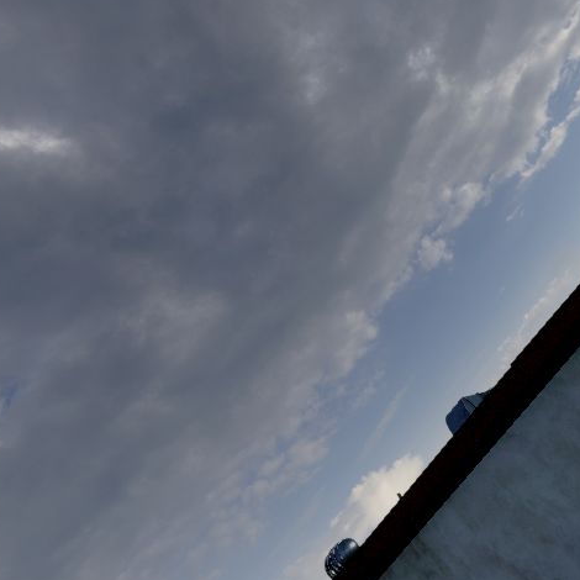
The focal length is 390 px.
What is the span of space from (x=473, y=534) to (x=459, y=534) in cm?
11

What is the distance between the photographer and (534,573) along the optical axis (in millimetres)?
2947

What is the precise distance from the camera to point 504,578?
10.1 ft

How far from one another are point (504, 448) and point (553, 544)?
26.4 inches

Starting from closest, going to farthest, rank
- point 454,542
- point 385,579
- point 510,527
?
point 510,527
point 454,542
point 385,579

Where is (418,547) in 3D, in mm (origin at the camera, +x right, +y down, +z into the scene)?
(1125, 2164, 3470)

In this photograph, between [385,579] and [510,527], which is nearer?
[510,527]

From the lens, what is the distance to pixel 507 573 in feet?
10.0

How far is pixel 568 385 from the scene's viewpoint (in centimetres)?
295

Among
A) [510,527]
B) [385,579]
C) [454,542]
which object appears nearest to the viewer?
[510,527]

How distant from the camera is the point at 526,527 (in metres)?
3.01

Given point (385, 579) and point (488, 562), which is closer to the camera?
point (488, 562)

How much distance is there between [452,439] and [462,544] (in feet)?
2.62

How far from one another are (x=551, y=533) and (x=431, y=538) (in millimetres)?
929

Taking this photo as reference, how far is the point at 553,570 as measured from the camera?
9.45ft

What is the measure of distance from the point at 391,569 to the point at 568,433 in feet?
6.30

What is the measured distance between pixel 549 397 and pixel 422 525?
150 cm

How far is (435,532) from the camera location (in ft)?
11.2

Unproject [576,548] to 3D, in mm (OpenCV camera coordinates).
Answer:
(2056, 1818, 2812)

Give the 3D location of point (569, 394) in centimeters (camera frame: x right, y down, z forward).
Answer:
(216, 78, 294)

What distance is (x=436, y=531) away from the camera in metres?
3.40

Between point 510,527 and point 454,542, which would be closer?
point 510,527

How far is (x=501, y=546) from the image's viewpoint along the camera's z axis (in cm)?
310
